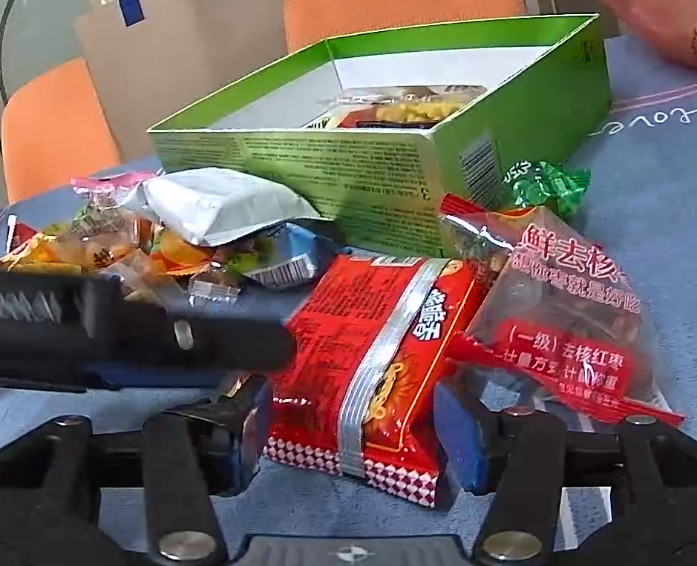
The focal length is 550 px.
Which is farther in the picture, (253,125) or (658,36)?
(253,125)

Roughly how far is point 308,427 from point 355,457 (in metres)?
0.018

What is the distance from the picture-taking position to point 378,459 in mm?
156

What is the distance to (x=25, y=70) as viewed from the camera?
113.9cm

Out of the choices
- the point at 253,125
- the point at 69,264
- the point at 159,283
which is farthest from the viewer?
the point at 253,125

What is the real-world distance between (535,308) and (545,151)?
0.478ft

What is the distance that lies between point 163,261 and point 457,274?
0.179 meters

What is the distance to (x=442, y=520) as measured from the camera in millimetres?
147

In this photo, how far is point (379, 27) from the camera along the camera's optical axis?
0.713 meters

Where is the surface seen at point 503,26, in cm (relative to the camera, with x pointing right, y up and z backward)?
(11.1, 18.3, -35.5)

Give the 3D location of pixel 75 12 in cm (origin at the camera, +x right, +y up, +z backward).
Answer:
(-63.5, 61.2, -105.2)

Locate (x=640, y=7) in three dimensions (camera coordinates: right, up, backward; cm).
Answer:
(20.2, 18.8, -30.9)

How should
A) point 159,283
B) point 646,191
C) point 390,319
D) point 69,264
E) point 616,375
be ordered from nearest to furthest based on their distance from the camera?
point 616,375
point 390,319
point 646,191
point 159,283
point 69,264

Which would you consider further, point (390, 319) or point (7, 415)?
point (7, 415)

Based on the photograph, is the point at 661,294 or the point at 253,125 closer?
the point at 661,294

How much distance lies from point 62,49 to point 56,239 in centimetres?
106.7

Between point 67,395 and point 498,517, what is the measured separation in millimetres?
253

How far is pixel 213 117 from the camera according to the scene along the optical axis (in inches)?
16.77

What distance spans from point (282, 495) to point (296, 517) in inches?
0.45

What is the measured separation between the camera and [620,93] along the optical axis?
0.350 m

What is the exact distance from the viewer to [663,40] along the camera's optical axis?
32.9cm

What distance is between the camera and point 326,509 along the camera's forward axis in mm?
163

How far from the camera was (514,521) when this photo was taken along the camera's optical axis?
63 millimetres
